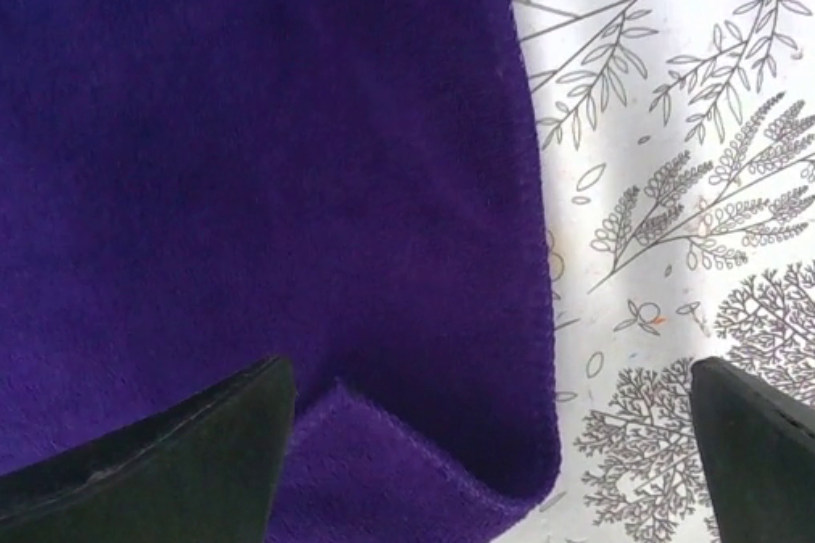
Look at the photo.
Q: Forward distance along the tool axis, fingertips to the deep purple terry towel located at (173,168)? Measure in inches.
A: Close to 2 in.
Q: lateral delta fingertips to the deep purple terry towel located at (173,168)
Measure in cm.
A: From here, 8 cm left.
